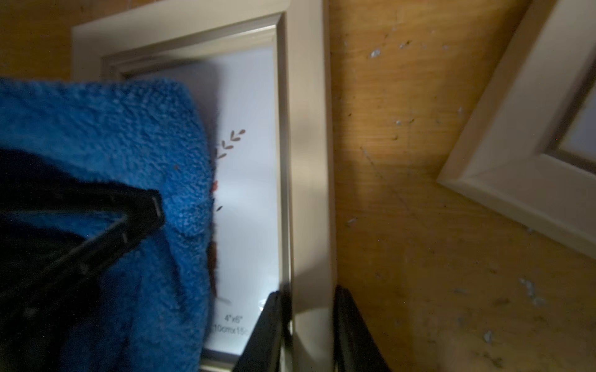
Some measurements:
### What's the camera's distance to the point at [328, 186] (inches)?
3.3 inches

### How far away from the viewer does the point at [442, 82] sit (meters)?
0.089 meters

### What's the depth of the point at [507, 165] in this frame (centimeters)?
6.6 centimeters

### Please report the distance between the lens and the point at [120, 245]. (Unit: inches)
3.2 inches

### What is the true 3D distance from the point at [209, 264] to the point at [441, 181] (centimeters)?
11.4 centimeters

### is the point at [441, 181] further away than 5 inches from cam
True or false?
false

